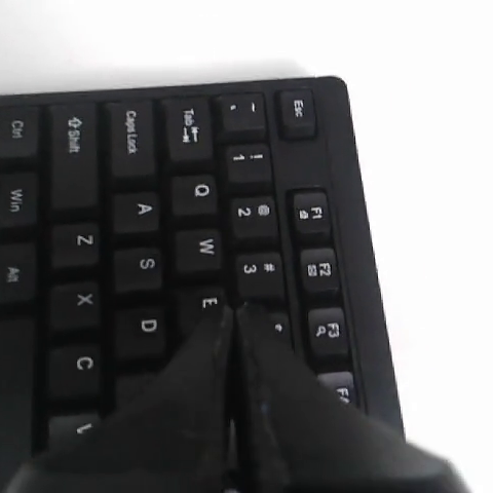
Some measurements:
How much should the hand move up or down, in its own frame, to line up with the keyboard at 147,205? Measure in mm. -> Up: 23 millimeters.
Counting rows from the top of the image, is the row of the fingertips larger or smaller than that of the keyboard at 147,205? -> Larger.
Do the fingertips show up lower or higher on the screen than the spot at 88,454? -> Higher.
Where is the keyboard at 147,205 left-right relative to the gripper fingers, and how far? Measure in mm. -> Left: 27 millimeters.
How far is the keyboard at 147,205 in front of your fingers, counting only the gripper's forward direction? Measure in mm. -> Approximately 53 millimeters.
